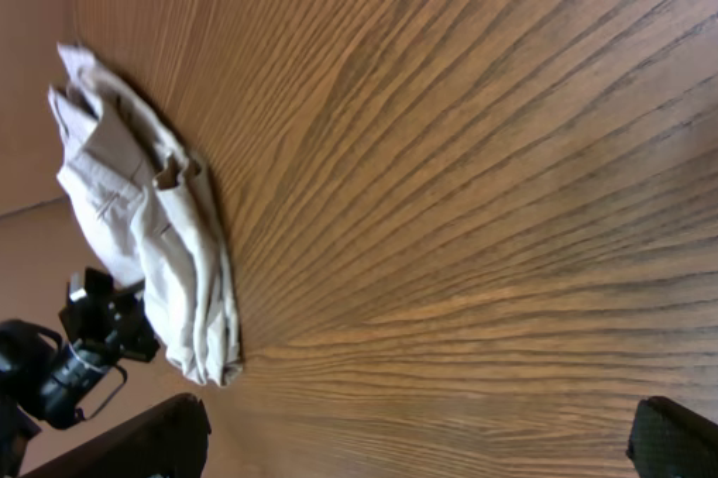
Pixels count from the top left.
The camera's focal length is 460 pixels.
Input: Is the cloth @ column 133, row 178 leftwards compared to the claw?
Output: yes
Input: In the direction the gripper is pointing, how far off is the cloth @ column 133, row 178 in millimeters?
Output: 309 millimeters
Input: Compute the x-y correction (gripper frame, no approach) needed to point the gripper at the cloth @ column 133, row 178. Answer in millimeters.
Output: left 249 millimeters, then down 34 millimeters
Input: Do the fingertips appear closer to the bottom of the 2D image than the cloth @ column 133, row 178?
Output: yes
